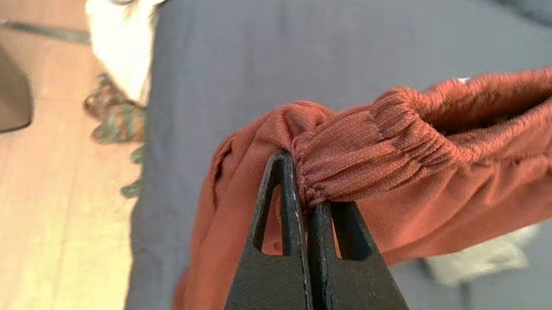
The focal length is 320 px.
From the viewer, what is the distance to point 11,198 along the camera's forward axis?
1008 millimetres

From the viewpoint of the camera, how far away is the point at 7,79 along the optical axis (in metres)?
0.972

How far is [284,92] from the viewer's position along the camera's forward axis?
689mm

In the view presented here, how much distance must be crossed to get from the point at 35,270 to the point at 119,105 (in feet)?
1.917

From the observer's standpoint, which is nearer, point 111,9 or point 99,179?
point 111,9

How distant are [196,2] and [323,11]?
0.961ft

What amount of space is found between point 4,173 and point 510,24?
5.109 feet

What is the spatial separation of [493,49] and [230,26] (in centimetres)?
66.3

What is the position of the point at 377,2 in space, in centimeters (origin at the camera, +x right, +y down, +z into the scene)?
(25.1, -38.0, 82.7)

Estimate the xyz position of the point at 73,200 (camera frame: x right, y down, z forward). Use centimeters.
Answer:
(-66.7, 15.2, 104.9)

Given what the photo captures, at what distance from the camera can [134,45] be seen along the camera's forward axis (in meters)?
0.850

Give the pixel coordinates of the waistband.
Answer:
[351,158]

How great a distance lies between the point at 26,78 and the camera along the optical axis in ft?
3.745

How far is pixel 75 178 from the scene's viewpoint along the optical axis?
1.075m

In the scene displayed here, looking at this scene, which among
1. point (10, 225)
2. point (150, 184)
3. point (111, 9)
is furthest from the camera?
point (10, 225)

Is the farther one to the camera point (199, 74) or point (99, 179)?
point (99, 179)

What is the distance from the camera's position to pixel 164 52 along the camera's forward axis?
67.5 centimetres

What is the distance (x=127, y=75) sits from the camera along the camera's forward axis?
3.093 ft
